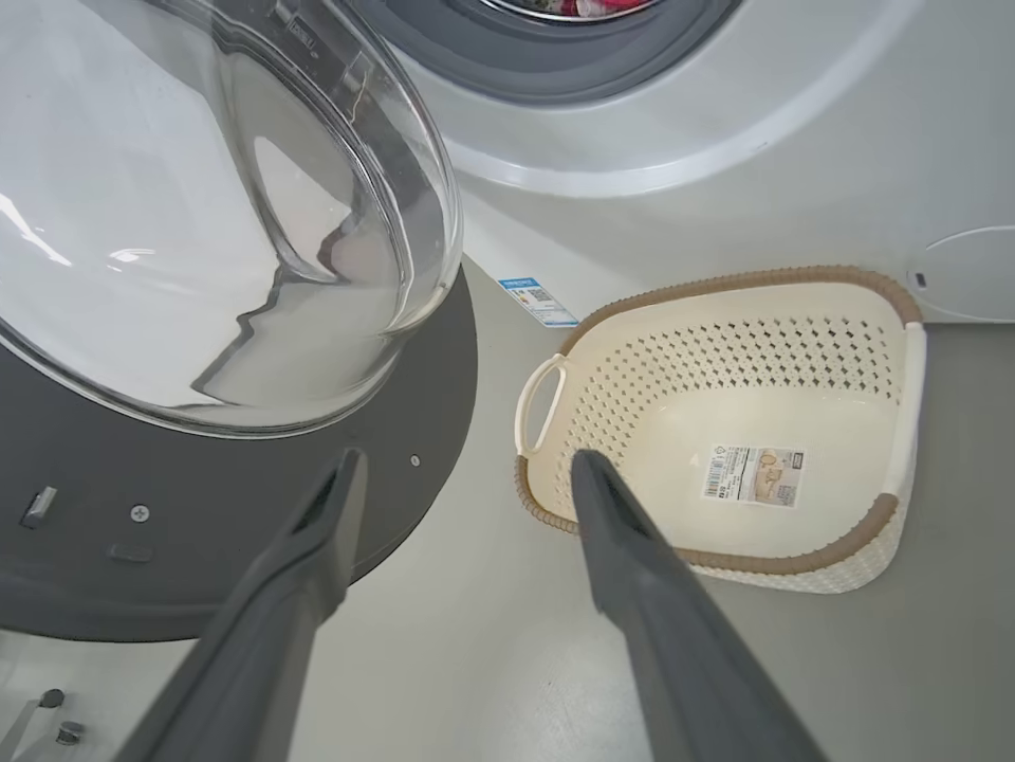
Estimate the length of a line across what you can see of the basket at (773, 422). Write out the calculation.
Real size ≈ 28.8 cm
Opposite edges: (521, 393), (914, 439)
Apparent size = sqrt((914 - 521)^2 + (439 - 393)^2) = 396 px
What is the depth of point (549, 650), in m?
0.518
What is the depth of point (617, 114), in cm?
37.7
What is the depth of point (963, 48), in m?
0.226
